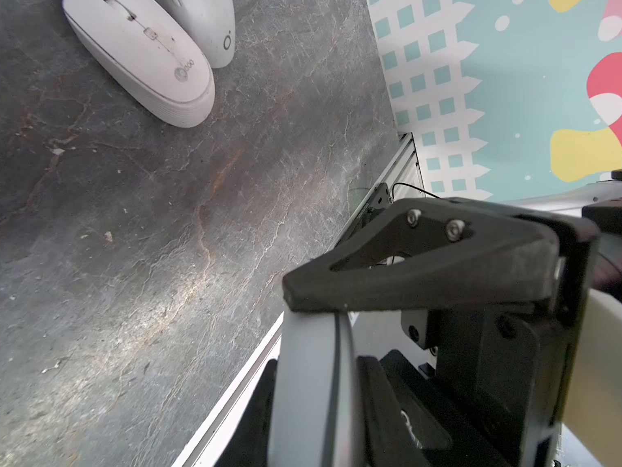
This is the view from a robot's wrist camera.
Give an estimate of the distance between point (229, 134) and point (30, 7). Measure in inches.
around 5.4 inches
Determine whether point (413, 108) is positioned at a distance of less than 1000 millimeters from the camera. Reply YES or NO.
YES
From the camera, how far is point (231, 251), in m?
around 0.259 meters
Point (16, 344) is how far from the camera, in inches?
around 6.2 inches
